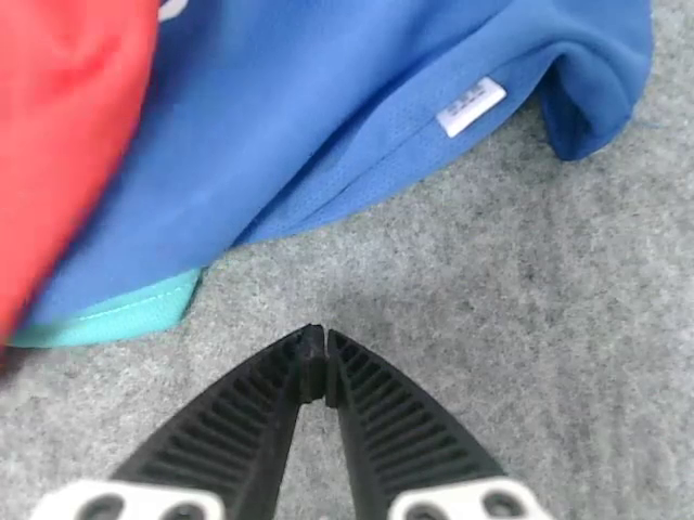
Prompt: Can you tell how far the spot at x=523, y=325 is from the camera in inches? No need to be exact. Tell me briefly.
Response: The depth is 5 inches.

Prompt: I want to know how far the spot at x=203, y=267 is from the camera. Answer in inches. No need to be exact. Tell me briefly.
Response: About 5 inches from the camera.

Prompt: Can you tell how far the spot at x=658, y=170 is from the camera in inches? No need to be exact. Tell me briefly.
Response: Looks like 5 inches.

